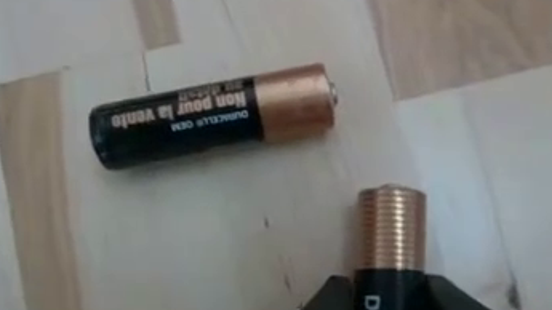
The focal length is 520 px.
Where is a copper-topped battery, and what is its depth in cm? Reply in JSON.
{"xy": [394, 205], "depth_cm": 8.3}
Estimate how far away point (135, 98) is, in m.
0.09
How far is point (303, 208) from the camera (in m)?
0.10
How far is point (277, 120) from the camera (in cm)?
9.0
